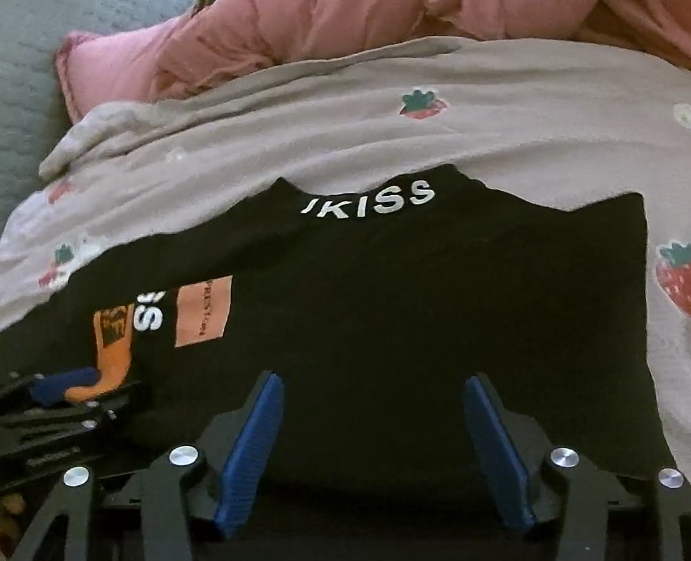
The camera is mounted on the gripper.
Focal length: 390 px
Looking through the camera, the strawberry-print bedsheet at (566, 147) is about 25.5 cm away.
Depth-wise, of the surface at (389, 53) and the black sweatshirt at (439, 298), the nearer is the black sweatshirt at (439, 298).
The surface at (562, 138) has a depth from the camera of 25.9 cm.
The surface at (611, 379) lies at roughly 13.0 cm from the camera.
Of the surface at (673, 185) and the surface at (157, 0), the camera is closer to the surface at (673, 185).
